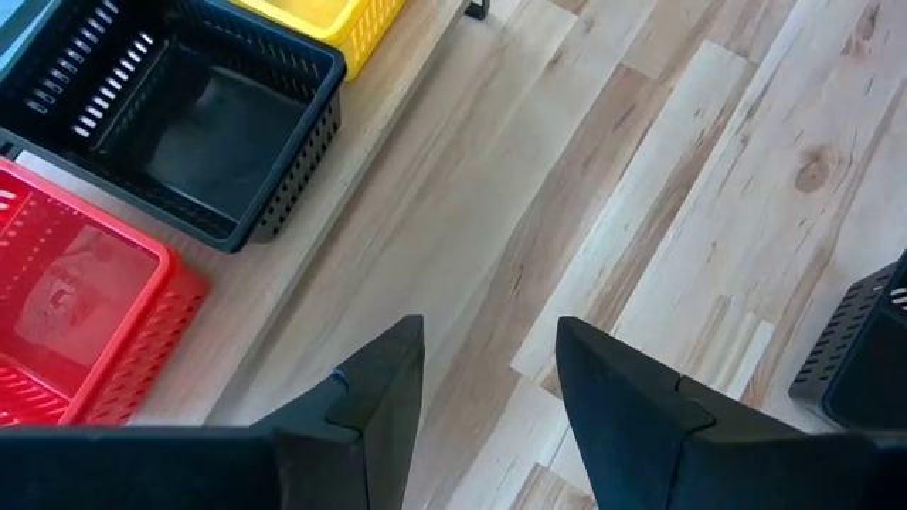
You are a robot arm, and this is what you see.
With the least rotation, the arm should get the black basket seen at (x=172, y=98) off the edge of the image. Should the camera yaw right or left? right
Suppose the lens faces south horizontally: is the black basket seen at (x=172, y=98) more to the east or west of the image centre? east
